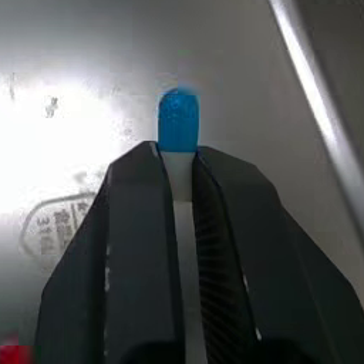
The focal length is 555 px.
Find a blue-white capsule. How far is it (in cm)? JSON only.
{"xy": [175, 120], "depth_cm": 9.3}
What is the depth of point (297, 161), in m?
0.171
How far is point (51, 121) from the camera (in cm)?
17.0
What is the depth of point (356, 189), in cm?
16.6
